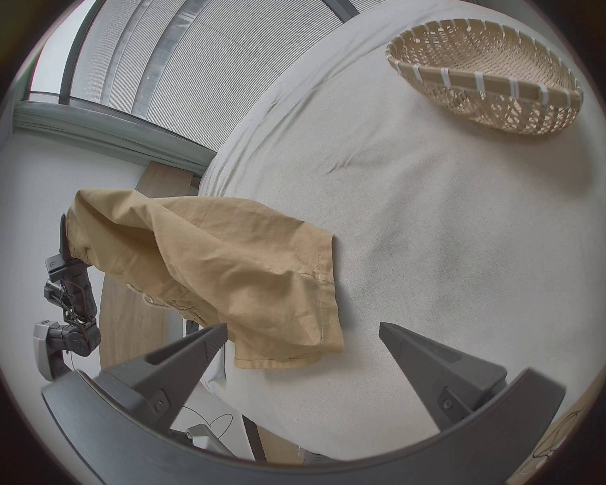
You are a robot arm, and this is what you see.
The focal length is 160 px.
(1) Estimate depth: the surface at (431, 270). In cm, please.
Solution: 13
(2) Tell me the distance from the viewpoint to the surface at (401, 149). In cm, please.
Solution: 17
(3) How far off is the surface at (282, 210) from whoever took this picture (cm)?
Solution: 31
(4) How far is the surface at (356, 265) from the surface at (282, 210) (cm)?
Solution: 19
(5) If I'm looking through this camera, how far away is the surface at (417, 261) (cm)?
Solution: 14
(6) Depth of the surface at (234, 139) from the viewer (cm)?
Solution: 80
